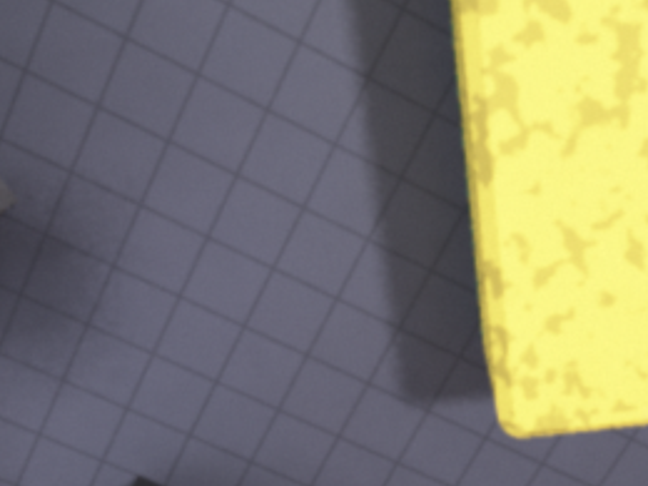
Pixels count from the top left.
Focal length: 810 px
### Relative to the camera, is point column 267, row 469 nearer than point column 300, row 58? Write 1 for yes and 0 for no.
0

### camera to point column 81, row 63 distance pls
[centimetres] A rough figure will do. Don't use digits.
thirteen centimetres

### How far off is point column 193, row 432 from point column 16, row 33 in centimetres? A rough figure will do. Don't use digits.
seven centimetres

### What depth does the camera see point column 16, row 33 at in centimetres? A rough figure will do. Don't use digits.
thirteen centimetres

### What's the depth to point column 265, row 370 in centimetres? A rough figure will do. Don't use digits.
fifteen centimetres

### I'd like to know the distance between point column 265, row 370 and point column 81, row 63. [centimetres] A rough figure will do. Don't use digits.
six centimetres

### How much is the distance from point column 155, row 277 to point column 267, row 469 in centimetres? A rough figure will do. Don't use digits.
four centimetres

### Depth estimate for point column 193, row 432, please. [centimetres] A rough figure will do. Don't use digits.
fifteen centimetres

